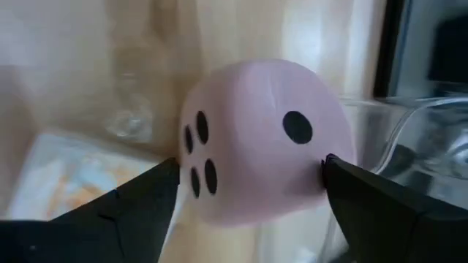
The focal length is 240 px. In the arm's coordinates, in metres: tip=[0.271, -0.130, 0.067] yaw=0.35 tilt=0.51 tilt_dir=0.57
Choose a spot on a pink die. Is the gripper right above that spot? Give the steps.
Pink die: pixel (263, 139)
Spot straight below the gripper: (255, 169)
Gap right in the picture ≈ -0.002 m
Gap up in the picture ≈ 0.017 m
Picture right, in the arm's axes = (cos(yaw), sin(yaw)) = (cos(0.35), sin(0.35)) = (0.939, 0.343)
Picture up, in the arm's axes = (-sin(yaw), cos(yaw)) = (-0.343, 0.939)
Move = gap right * picture right + gap up * picture up = -0.002 * (0.939, 0.343) + 0.017 * (-0.343, 0.939) = (-0.008, 0.015) m
Target = tip + move = (0.271, -0.130) + (-0.008, 0.015) = (0.263, -0.115) m
Distance to move = sqrt((-0.008)^2 + 0.015^2) = 0.017 m
Lined up (within 0.02 m)? 0.017 < 0.02, so yes
